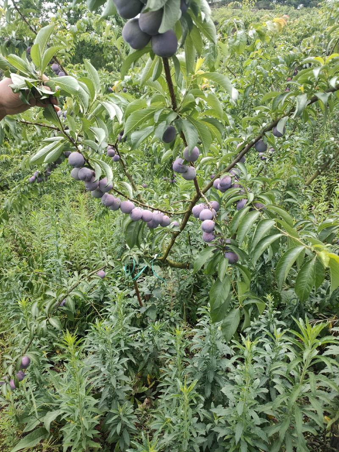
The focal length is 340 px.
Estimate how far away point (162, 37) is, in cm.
53.2
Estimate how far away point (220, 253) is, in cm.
87.8
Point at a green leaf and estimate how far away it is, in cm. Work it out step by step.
Position in the image: (219, 298)
Endpoints: (215, 321), (226, 275)
Span in the image = sqrt((226 - 215)^2 + (321 - 275)^2) = 47 px
True span ≈ 11.3 cm
Distance = focal length * true span / span in the image = 340 * 11.3 / 47 = 81.7 cm
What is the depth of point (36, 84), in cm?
73.1
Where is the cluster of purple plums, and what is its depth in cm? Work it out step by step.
Position in the image: (109, 198)
Endpoints: (68, 161), (177, 225)
Span in the image = sqrt((177 - 68)^2 + (225 - 161)^2) = 126 px
True span ≈ 35.5 cm
Distance = focal length * true span / span in the image = 340 * 35.5 / 126 = 95.8 cm
